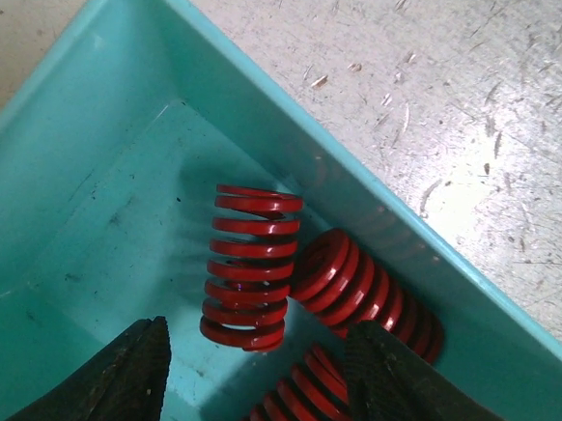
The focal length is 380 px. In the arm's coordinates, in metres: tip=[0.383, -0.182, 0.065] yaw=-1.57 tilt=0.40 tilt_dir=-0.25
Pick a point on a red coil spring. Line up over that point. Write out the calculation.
Red coil spring: pixel (245, 307)
Where the gripper would land: (255, 312)
Offset right in the picture: about -0.003 m
Offset up in the picture: about 0.001 m
Picture right, in the arm's axes = (cos(yaw), sin(yaw)) = (cos(-1.57), sin(-1.57)) = (0.001, -1.000)
Picture up, in the arm's axes = (-sin(yaw), cos(yaw)) = (1.000, 0.001)
Move = offset right * picture right + offset up * picture up = -0.003 * (0.001, -1.000) + 0.001 * (1.000, 0.001) = (0.001, 0.003) m
Target = tip + move = (0.383, -0.182) + (0.001, 0.003) = (0.384, -0.179) m
Length of the move = sqrt(0.001^2 + 0.003^2) = 0.003 m
Lined up to begin with (within 0.02 m)? 0.003 < 0.02, so yes
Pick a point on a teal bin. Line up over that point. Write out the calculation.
Teal bin: pixel (80, 210)
Where the gripper would land: (255, 312)
Offset right in the picture: about -0.061 m
Offset up in the picture: about 0.032 m
Picture right, in the arm's axes = (cos(yaw), sin(yaw)) = (cos(-1.57), sin(-1.57)) = (0.001, -1.000)
Picture up, in the arm's axes = (-sin(yaw), cos(yaw)) = (1.000, 0.001)
Move = offset right * picture right + offset up * picture up = -0.061 * (0.001, -1.000) + 0.032 * (1.000, 0.001) = (0.032, 0.061) m
Target = tip + move = (0.383, -0.182) + (0.032, 0.061) = (0.415, -0.121) m
Length of the move = sqrt(0.032^2 + 0.061^2) = 0.069 m
Lined up to begin with (within 0.02 m)? 0.069 >= 0.02, so no
